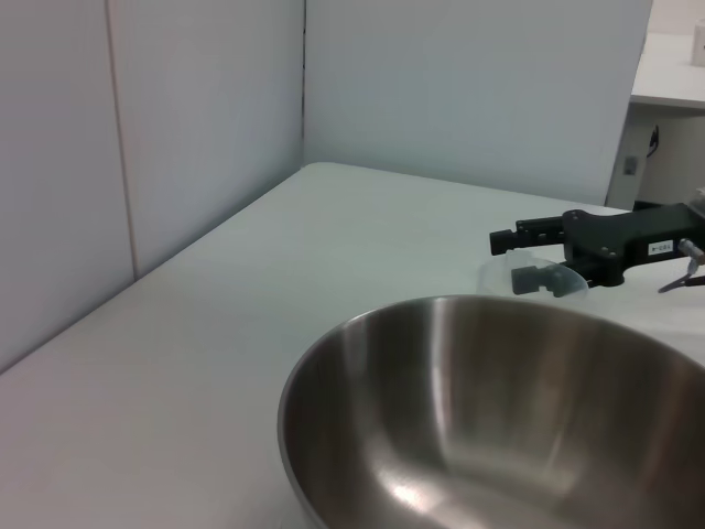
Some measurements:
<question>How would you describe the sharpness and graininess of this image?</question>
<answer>The image is slightly soft and a little grainy, but the main objects are still clear.</answer>
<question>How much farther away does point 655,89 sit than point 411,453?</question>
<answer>45.6 inches</answer>
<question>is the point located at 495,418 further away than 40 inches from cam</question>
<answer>no</answer>
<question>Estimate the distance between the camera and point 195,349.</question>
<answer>19.3 inches</answer>
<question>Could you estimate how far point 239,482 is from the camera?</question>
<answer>14.9 inches</answer>
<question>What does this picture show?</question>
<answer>A shiny metal bowl sits on a white table with light-coloured panels behind it, while a black robotic gripper reaches in from the right near a small clear container.</answer>
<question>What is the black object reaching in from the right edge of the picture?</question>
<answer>A robotic gripper</answer>
